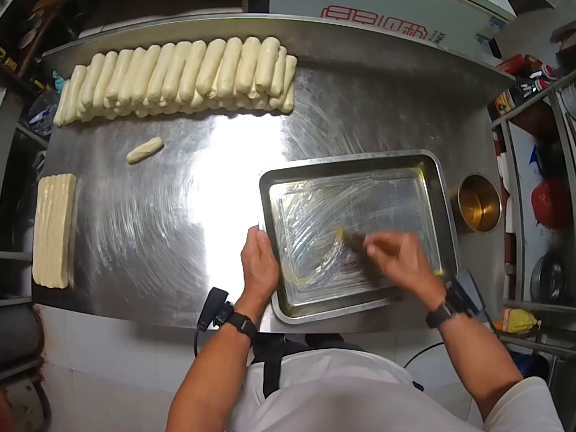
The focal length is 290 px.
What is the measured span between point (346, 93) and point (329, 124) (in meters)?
0.098

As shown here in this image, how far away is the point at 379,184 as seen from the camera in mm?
593

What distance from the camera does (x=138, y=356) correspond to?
111.8cm

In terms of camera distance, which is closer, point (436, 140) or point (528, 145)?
point (436, 140)

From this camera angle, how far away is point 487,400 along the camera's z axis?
0.853 ft

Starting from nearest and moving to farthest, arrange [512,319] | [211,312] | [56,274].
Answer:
1. [211,312]
2. [56,274]
3. [512,319]

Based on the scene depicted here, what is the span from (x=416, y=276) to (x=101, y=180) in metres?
0.656

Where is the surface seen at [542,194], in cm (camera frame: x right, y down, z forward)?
(152.8, -17.8, 125.9)

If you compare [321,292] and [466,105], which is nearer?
[321,292]

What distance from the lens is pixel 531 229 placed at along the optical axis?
1272mm

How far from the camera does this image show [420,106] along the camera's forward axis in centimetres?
63.2

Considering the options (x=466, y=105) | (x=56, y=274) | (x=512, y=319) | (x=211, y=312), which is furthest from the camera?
(x=512, y=319)

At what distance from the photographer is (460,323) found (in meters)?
0.342

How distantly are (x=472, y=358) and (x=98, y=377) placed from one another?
5.254 ft

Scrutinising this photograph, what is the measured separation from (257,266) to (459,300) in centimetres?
31.7

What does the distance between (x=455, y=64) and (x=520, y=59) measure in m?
1.736

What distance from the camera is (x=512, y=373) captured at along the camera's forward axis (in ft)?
0.846

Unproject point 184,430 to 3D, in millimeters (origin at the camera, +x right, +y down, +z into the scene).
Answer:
(-130, 258, 271)

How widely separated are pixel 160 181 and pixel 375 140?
1.541ft

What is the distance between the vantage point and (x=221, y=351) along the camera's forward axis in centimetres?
37.5

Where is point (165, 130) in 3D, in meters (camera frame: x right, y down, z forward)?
(-0.269, -0.194, 0.589)

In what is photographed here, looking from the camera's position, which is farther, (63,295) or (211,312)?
(63,295)

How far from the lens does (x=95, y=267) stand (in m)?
0.524
